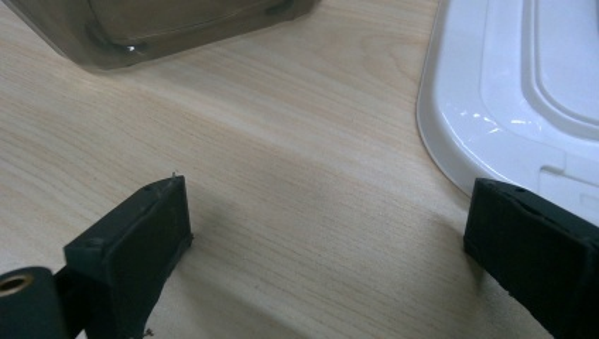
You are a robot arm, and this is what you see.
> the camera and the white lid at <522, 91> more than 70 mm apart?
Yes
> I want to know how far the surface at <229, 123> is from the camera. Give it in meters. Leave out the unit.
0.121
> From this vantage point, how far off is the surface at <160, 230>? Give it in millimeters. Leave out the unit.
69
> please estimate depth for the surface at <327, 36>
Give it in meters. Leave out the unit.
0.144
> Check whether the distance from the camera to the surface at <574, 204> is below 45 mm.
No
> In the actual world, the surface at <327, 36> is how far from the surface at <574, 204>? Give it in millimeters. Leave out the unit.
114
